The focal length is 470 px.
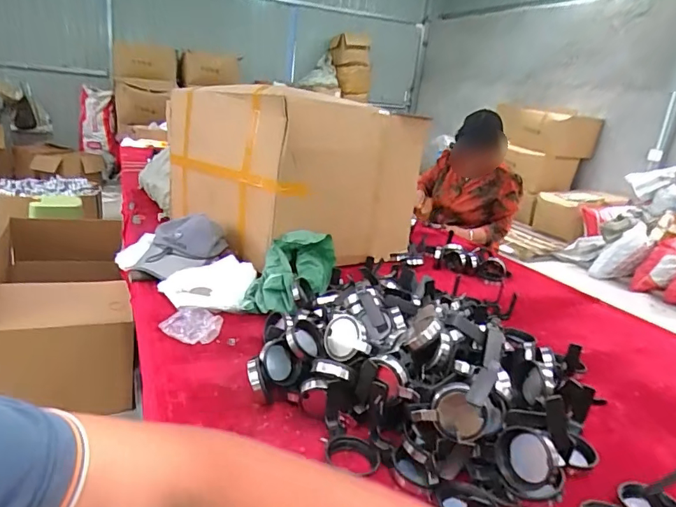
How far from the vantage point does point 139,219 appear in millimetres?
1466

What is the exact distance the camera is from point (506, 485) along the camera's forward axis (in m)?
0.564

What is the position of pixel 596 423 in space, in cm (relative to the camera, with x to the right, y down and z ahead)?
(39.5, 26.3, 76.0)

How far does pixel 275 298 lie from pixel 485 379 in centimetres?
44.9

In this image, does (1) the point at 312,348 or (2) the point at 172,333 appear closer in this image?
(1) the point at 312,348

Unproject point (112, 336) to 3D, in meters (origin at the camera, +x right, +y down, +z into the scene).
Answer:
(-0.711, 0.262, 1.421)

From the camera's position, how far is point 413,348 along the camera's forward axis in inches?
25.22

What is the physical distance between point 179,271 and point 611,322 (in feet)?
3.378

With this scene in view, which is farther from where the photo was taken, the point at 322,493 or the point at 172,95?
the point at 172,95

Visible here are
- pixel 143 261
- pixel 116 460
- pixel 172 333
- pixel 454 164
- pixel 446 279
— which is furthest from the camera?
pixel 454 164

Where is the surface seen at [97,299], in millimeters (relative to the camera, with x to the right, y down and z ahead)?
(-780, 150, 1454)

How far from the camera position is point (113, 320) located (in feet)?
4.670

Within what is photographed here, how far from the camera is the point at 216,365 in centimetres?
75.4

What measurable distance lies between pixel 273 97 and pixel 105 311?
0.901 metres

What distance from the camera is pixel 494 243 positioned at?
1993 mm

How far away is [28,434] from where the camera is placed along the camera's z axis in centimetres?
21.7

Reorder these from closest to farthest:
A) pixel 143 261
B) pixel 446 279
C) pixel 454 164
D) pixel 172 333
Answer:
1. pixel 172 333
2. pixel 143 261
3. pixel 446 279
4. pixel 454 164

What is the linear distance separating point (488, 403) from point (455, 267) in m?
0.786

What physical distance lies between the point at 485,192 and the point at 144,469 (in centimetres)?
202.5

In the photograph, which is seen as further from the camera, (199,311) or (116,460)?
(199,311)

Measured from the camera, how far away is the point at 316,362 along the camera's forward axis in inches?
25.85

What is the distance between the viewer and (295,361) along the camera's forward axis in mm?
694

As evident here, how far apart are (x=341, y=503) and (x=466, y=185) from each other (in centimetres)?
192.1
